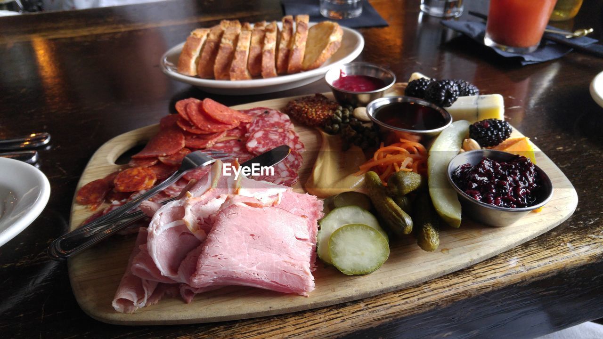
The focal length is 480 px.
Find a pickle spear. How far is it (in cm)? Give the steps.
Pixel: (439, 172)
Edge pixels: (443, 219), (454, 121)
Span in the image = √((454 - 443)² + (219 - 121)²) = 99 px
Actual span ≈ 7.3 cm
Depth = focal length · actual span / span in the image = 480 · 7.3 / 99 = 35.4 cm
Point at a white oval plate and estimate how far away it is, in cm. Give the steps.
Pixel: (264, 84)
Edge pixels: (165, 73), (359, 53)
Span in the image = √((359 - 165)² + (73 - 53)²) = 195 px
Actual span ≈ 21.3 cm
Depth = focal length · actual span / span in the image = 480 · 21.3 / 195 = 52.4 cm
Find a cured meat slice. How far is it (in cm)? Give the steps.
Pixel: (256, 251)
Edge pixels: (201, 251), (311, 251)
Span in the image = 311 - 201 = 110 px
Actual span ≈ 6.8 cm
Depth = focal length · actual span / span in the image = 480 · 6.8 / 110 = 29.7 cm
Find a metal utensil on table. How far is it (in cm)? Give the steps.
Pixel: (129, 219)
Edge pixels: (49, 253), (290, 148)
Span in the image = √((290 - 49)² + (253 - 148)²) = 263 px
Actual span ≈ 18.0 cm
Depth = focal length · actual span / span in the image = 480 · 18.0 / 263 = 32.9 cm
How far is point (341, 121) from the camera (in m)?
0.444
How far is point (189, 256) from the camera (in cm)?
30.1
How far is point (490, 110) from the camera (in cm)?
42.2
